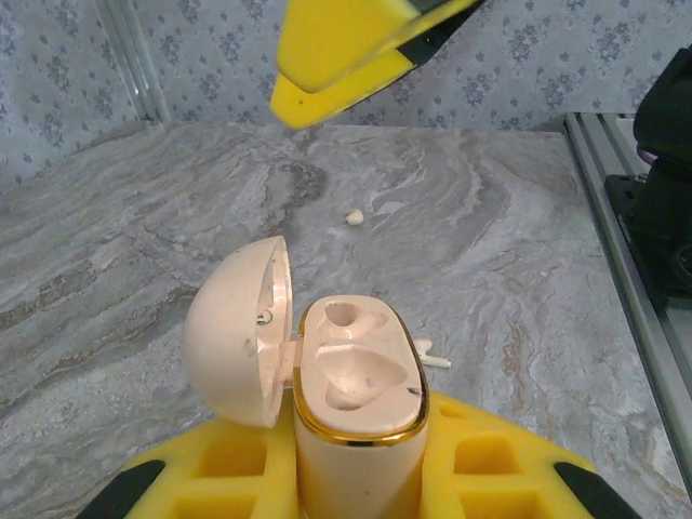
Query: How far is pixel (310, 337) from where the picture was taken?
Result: 76 millimeters.
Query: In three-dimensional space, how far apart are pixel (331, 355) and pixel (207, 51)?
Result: 766 millimeters.
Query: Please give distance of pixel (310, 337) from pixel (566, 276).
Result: 348 millimeters.
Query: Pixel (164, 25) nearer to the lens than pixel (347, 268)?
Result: No.
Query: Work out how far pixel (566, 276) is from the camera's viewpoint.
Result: 362 millimeters.
